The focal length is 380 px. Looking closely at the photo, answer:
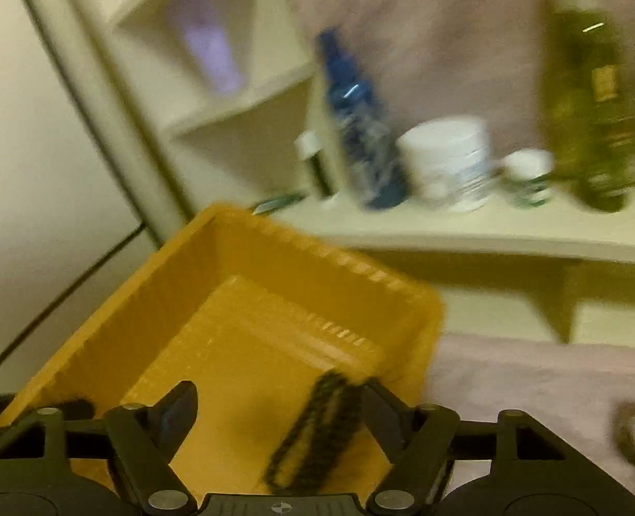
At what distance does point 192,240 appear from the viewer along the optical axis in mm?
293

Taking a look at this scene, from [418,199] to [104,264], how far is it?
1.435ft

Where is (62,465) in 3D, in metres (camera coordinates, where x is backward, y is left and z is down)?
(-0.053, 0.047, 0.038)

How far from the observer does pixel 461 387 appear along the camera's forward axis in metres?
0.261

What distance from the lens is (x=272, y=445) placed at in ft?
0.808

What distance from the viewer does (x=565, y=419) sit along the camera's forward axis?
8.12 inches

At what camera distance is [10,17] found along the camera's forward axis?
0.327 meters

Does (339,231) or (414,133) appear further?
(339,231)

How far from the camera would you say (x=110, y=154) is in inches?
19.60

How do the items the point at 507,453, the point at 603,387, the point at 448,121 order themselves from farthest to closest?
the point at 448,121 > the point at 603,387 > the point at 507,453

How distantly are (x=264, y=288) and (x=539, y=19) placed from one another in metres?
0.318

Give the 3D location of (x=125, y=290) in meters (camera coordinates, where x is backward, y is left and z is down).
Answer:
(-0.250, 0.135, 0.021)

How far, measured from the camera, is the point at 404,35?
263 millimetres

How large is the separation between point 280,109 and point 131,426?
0.366 meters

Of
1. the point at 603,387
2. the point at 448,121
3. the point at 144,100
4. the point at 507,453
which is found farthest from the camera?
the point at 144,100

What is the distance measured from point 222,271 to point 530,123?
0.940 feet

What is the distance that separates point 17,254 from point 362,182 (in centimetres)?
43.4

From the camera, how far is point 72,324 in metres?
0.458

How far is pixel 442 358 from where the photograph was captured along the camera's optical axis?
0.291m

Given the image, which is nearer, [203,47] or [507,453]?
[507,453]

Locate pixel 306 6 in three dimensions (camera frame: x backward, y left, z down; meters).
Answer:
(-0.284, 0.004, -0.218)

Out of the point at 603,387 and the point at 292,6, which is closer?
the point at 603,387

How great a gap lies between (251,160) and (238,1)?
0.185 metres
